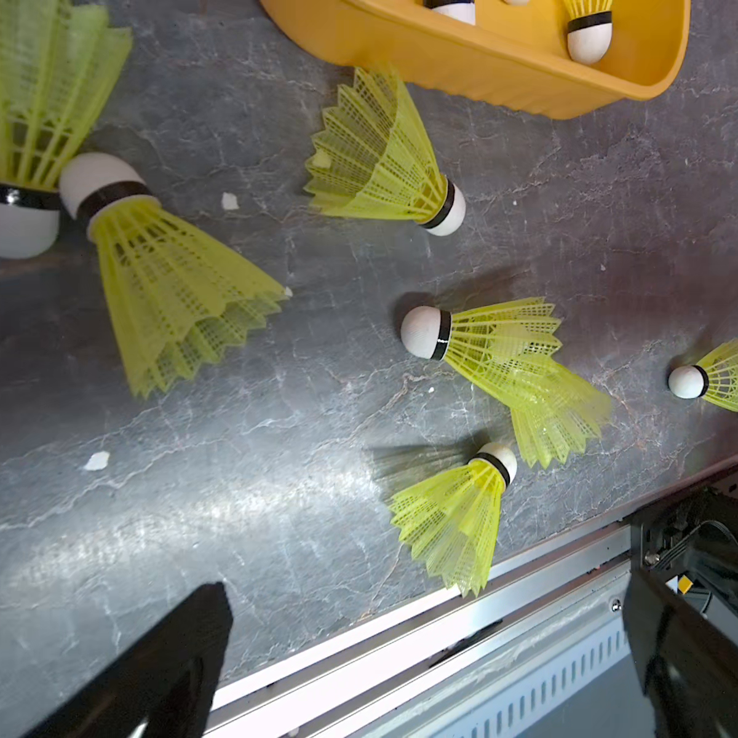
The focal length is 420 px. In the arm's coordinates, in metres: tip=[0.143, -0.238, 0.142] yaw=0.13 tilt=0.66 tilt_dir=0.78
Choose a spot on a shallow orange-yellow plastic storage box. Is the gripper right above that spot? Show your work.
Shallow orange-yellow plastic storage box: pixel (505, 63)
Where the gripper would land: (290, 453)
Error right in the image ≈ 0.088 m
Error up in the image ≈ 0.170 m
Image right, in the arm's axes = (cos(yaw), sin(yaw)) = (cos(0.13), sin(0.13)) = (0.992, 0.130)
Image up, in the arm's axes = (-sin(yaw), cos(yaw)) = (-0.130, 0.992)
Move = error right × image right + error up × image up = 0.088 × (0.992, 0.130) + 0.170 × (-0.130, 0.992) = (0.065, 0.180) m
Target = tip + move = (0.143, -0.238) + (0.065, 0.180) = (0.208, -0.058) m
Length of the move = √(0.065² + 0.180²) = 0.191 m
Lined up (within 0.02 m)? 0.191 ≥ 0.02, so no
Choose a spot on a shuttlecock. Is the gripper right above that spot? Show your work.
Shuttlecock: pixel (189, 296)
Where the gripper would land: (290, 453)
Error right in the image ≈ -0.042 m
Error up in the image ≈ 0.069 m
Image right, in the arm's axes = (cos(yaw), sin(yaw)) = (cos(0.13), sin(0.13)) = (0.992, 0.130)
Image up, in the arm's axes = (-sin(yaw), cos(yaw)) = (-0.130, 0.992)
Move = error right × image right + error up × image up = -0.042 × (0.992, 0.130) + 0.069 × (-0.130, 0.992) = (-0.051, 0.063) m
Target = tip + move = (0.143, -0.238) + (-0.051, 0.063) = (0.092, -0.175) m
Length of the move = √((-0.051)² + 0.063²) = 0.081 m
Lined up (within 0.02 m)? 0.081 ≥ 0.02, so no
